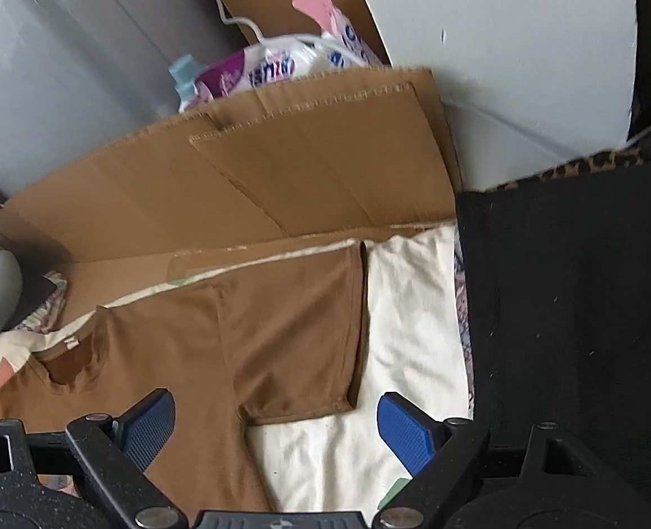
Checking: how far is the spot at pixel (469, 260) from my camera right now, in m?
0.291 meters
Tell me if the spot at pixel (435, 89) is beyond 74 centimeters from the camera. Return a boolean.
False
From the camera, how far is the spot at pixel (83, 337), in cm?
56.2 centimeters
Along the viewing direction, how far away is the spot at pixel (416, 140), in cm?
34.7 centimeters
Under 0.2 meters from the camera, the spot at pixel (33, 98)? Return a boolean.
False
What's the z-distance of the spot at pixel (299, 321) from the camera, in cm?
43.8 centimeters
